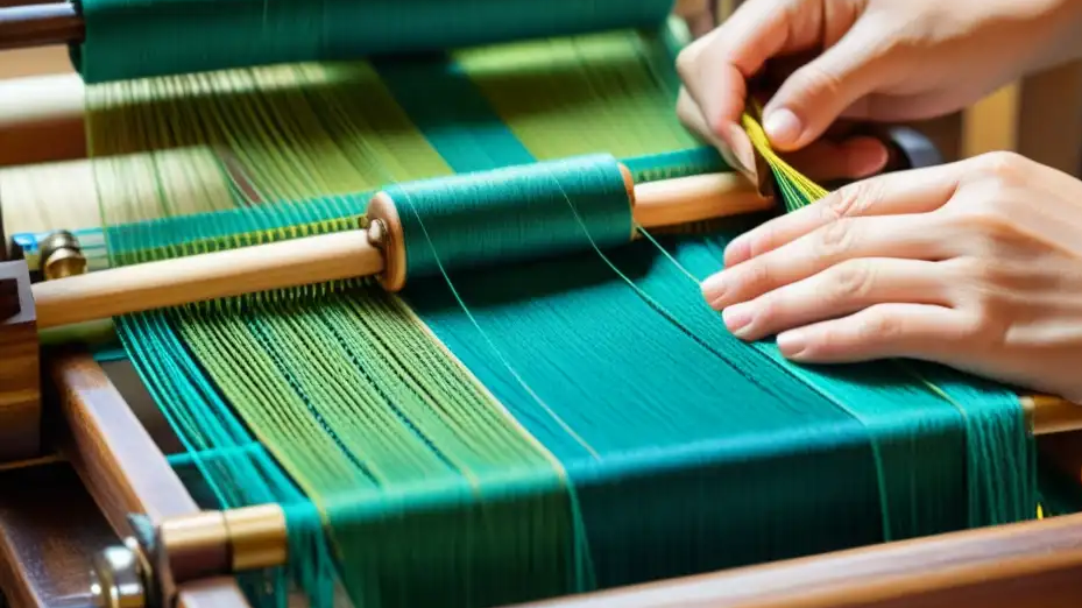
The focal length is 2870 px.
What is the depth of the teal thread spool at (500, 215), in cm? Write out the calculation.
Opposite edges: (386, 240), (631, 190)
Physical size ≈ 9.6 cm
Apparent size = √((631 − 386)² + (240 − 190)²) = 250 px
Depth = focal length × physical size ÷ apparent size = 2870 × 9.6 ÷ 250 = 110.2 cm
